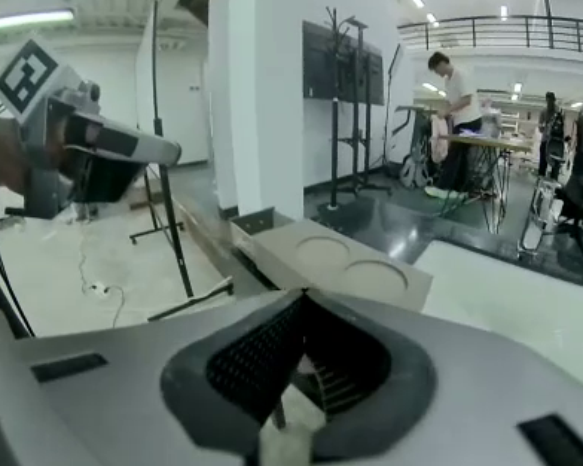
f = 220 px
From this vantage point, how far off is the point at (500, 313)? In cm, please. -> 29 cm
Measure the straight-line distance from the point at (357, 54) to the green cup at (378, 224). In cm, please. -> green cup not found
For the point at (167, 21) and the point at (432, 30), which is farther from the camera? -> the point at (432, 30)
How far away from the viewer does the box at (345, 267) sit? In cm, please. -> 31 cm
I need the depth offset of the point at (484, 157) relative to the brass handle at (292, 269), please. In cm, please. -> can't see any brass handle
